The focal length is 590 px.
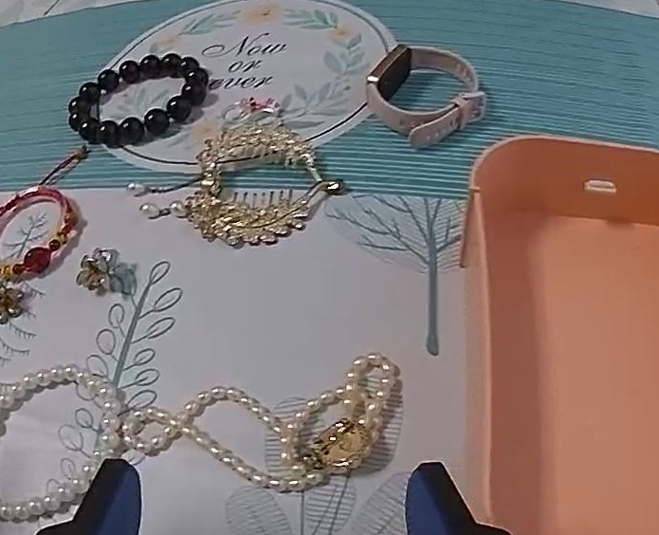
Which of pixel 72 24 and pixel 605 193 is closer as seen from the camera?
pixel 605 193

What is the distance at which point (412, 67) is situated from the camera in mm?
336

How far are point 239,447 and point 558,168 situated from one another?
0.178 metres

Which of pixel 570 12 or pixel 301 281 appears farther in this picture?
pixel 570 12

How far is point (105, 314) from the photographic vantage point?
0.830ft

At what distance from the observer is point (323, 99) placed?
33.2 centimetres

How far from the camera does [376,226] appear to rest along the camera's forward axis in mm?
271

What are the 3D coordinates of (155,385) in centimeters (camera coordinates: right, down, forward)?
(-7.2, 4.9, 23.0)

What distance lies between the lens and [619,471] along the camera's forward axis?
0.190 m

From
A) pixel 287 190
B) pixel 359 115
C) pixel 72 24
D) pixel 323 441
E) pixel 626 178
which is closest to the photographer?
pixel 323 441

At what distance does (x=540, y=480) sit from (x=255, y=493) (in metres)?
0.105

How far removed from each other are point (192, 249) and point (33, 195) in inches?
4.49

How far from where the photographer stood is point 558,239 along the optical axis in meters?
0.254

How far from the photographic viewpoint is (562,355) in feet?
0.724

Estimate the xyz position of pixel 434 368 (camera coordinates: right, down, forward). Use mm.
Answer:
(42, 39, 225)

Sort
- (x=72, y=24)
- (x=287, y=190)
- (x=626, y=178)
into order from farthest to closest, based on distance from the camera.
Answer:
(x=72, y=24), (x=287, y=190), (x=626, y=178)

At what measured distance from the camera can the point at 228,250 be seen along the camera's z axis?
269 millimetres

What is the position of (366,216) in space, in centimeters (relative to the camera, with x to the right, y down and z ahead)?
(1.8, -2.4, 27.5)

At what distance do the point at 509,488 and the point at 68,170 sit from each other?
0.949 feet

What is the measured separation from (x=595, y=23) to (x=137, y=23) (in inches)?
13.93

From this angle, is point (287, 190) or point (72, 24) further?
point (72, 24)

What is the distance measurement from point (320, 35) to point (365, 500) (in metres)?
0.302

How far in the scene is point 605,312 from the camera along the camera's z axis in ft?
0.760
